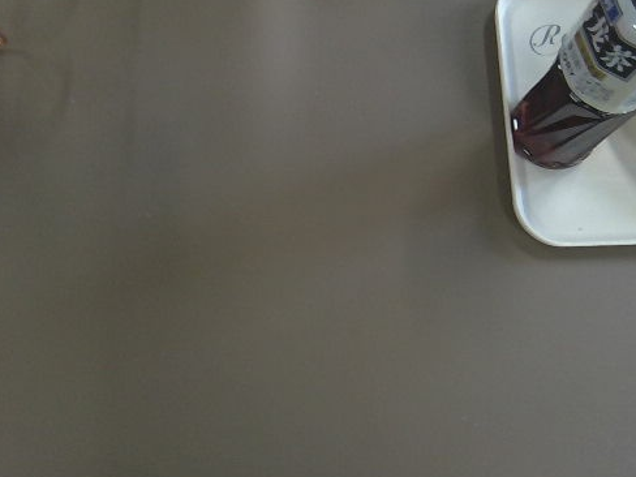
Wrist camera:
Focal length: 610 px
Seen from the camera, the point at (256,188) lies at a depth of 17.9 inches.
Measured from the camera, the farther of the point at (201,21) and the point at (568,373) is the point at (201,21).
Looking through the camera, the point at (214,375) is about 16.6 inches away.
The distance from the camera to the point at (119,185) comes out to 18.0 inches.
Seen from the camera, the point at (317,132) lies at a depth of 18.2 inches.
